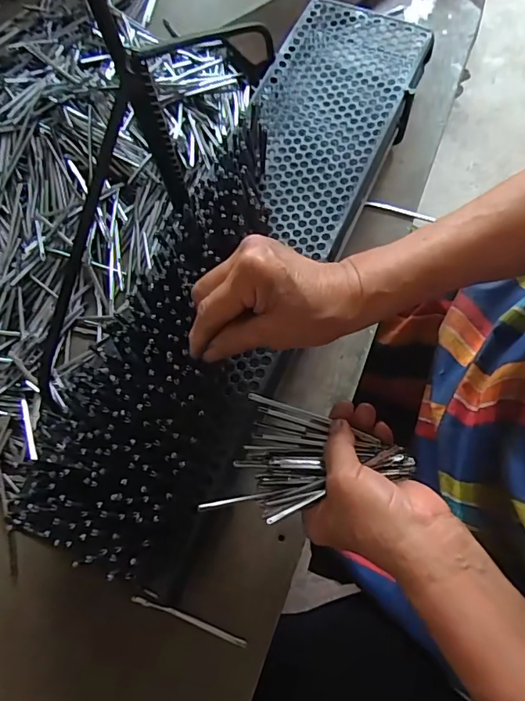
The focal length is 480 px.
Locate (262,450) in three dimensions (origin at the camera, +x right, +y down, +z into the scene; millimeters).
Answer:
(1, 75, 358)

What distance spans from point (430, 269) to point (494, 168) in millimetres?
1001

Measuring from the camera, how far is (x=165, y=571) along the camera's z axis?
0.36 m

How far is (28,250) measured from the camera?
52.1 centimetres

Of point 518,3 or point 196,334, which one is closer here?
point 196,334

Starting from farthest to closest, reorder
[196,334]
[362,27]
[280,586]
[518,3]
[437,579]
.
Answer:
[518,3] → [362,27] → [280,586] → [196,334] → [437,579]

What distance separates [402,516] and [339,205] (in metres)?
0.29

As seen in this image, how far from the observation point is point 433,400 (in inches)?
17.65

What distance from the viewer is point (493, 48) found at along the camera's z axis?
1272mm

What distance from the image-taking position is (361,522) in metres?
0.29

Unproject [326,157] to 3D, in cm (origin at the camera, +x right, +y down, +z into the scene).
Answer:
(6.4, -19.1, 47.6)

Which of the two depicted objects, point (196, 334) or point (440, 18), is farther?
point (440, 18)

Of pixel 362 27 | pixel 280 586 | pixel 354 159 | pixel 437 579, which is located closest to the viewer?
pixel 437 579

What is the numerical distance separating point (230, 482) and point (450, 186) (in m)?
1.01

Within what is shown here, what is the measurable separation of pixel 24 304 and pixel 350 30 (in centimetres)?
45.6

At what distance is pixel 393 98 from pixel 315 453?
372 mm

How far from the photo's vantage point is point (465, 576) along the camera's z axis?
0.27 meters

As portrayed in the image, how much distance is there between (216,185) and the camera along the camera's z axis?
414 millimetres

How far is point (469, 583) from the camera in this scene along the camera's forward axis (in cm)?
27.2

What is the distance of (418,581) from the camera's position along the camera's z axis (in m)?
0.28

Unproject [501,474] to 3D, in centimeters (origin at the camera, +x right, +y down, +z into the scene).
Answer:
(16.9, 8.8, 33.2)

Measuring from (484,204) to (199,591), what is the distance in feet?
1.25
